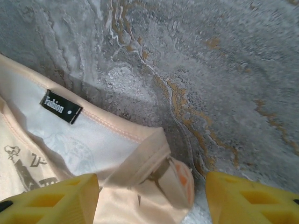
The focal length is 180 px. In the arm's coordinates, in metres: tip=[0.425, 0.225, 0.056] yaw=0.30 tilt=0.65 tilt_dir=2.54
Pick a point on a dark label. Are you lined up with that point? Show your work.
Dark label: at (60, 106)
Where the gripper would land, going straight down: (159, 176)
Gap right in the picture: about -0.087 m
Gap up in the picture: about 0.044 m
Picture right, in the arm's axes = (cos(yaw), sin(yaw)) = (cos(0.30), sin(0.30)) = (0.955, 0.296)
Picture up, in the arm's axes = (-sin(yaw), cos(yaw)) = (-0.296, 0.955)
Move = gap right * picture right + gap up * picture up = -0.087 * (0.955, 0.296) + 0.044 * (-0.296, 0.955) = (-0.096, 0.016) m
New position = tip + move = (0.425, 0.225) + (-0.096, 0.016) = (0.329, 0.241) m
Distance to move = sqrt((-0.096)^2 + 0.016^2) = 0.097 m
Lined up (within 0.02 m)? 0.097 >= 0.02, so no
